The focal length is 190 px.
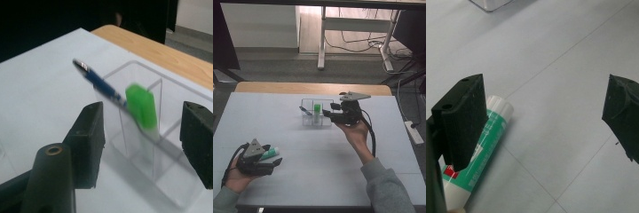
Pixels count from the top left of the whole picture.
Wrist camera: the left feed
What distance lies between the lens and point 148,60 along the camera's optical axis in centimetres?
42.9

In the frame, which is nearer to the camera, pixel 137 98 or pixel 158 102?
pixel 137 98

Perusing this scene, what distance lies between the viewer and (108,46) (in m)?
0.461

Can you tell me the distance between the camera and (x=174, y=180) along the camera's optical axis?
0.182 meters

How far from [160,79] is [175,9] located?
1773mm

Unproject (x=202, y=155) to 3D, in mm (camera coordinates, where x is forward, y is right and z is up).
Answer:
(78, 41, -21)

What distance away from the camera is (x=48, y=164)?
0.204ft

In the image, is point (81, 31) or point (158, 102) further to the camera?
point (81, 31)

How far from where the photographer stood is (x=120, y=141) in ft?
0.748

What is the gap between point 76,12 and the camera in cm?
125.1

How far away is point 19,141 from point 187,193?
0.240m

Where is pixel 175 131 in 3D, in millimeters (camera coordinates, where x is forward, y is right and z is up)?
(172, 63, -23)

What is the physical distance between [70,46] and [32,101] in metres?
0.194

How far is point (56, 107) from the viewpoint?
1.104ft

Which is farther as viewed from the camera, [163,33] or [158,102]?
[163,33]

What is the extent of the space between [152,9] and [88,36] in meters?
0.960

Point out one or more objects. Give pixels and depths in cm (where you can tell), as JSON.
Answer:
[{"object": "organiser", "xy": [209, 105]}, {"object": "marker", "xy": [140, 107], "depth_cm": 15.8}, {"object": "pen", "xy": [101, 81], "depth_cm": 19.1}]

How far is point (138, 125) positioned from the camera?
0.165 metres
